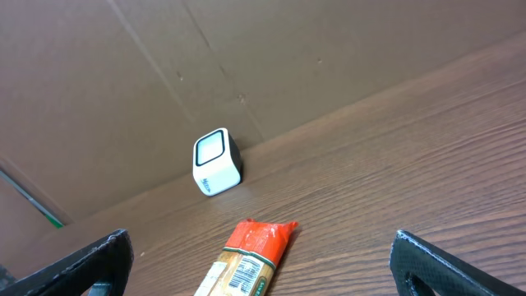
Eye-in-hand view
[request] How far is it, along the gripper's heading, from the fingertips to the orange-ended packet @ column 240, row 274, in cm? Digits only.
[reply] 13.7
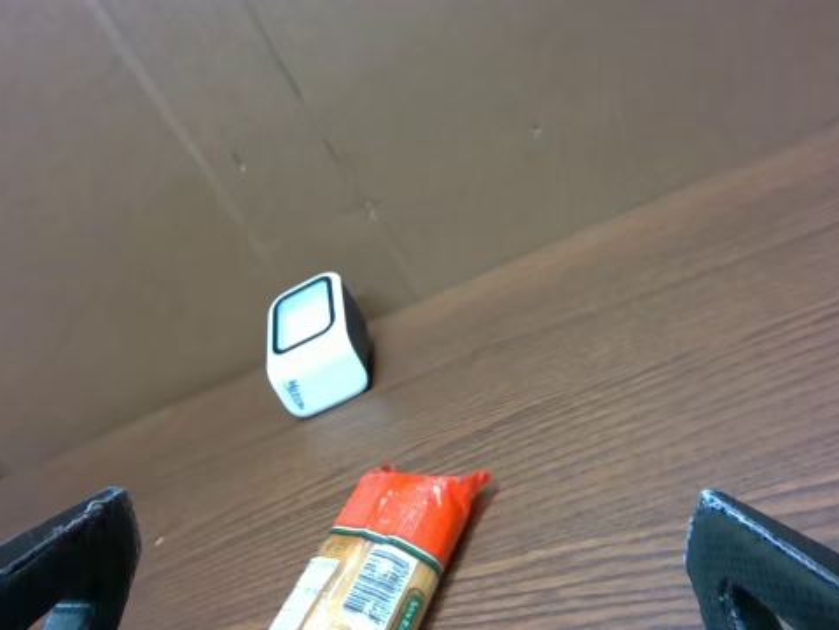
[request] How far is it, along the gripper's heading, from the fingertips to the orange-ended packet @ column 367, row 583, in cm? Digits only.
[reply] 13.7
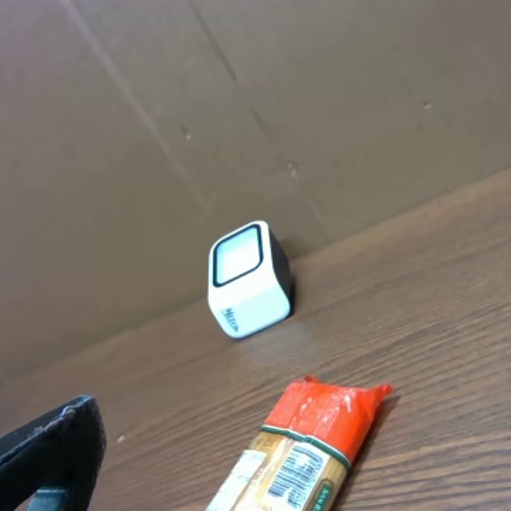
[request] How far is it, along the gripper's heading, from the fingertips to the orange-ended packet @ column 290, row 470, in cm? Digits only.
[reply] 13.9
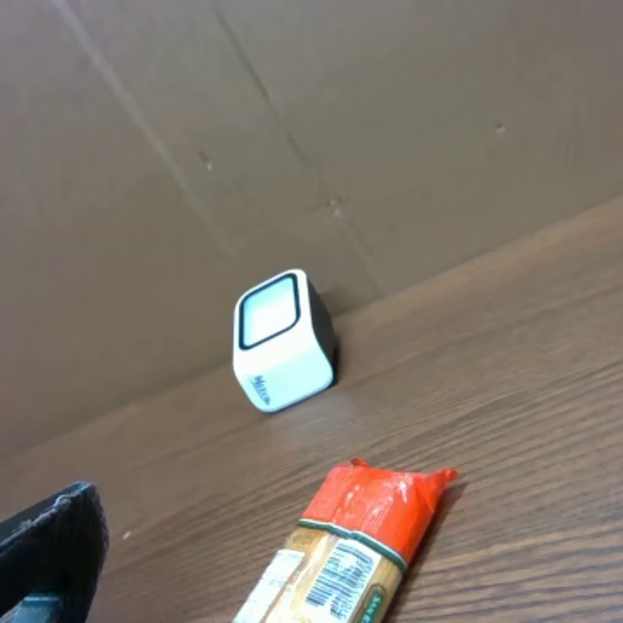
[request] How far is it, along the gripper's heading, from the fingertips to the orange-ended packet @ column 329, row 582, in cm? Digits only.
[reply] 13.4
